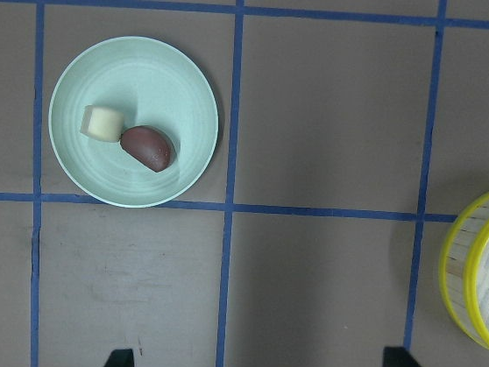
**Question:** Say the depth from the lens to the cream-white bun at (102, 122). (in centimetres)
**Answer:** 44.6

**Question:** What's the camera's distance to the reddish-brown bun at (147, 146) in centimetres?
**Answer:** 46.4

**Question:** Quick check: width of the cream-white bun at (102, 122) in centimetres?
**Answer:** 4.4

